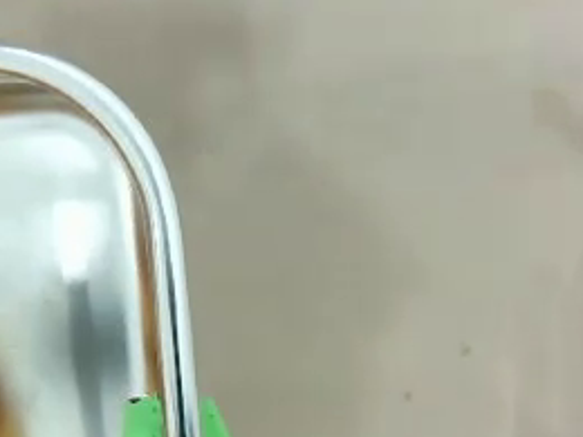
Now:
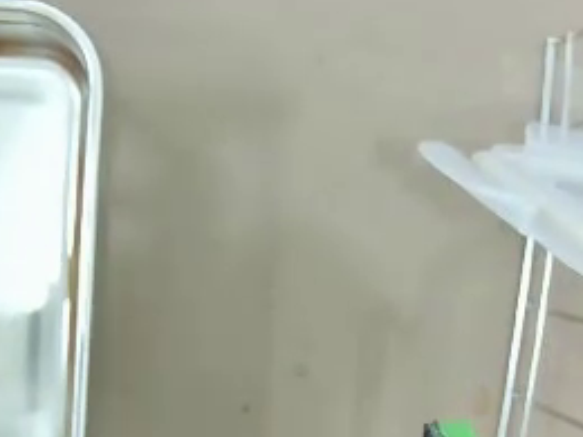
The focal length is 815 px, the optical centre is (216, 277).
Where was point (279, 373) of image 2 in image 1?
[442, 353]
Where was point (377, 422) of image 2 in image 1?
[542, 397]
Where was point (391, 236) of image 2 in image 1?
[552, 197]
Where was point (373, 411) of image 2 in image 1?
[537, 386]
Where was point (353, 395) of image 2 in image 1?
[517, 371]
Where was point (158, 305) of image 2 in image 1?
[311, 289]
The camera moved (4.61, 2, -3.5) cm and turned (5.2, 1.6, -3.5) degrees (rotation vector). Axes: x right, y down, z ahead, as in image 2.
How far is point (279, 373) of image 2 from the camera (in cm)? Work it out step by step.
In image 1: (442, 353)
Lens distortion: too large to triangulate
Depth by eye ≈ 31.9 cm
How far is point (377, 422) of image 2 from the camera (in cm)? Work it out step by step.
In image 1: (542, 397)
Lens distortion: too large to triangulate
Depth by eye ≈ 32.4 cm
